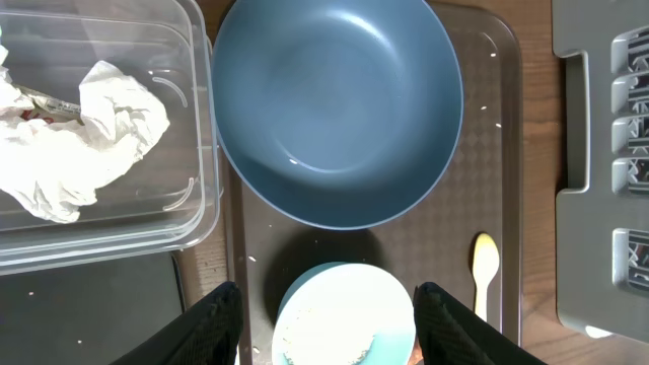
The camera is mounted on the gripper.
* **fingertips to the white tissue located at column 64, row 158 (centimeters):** 17.8
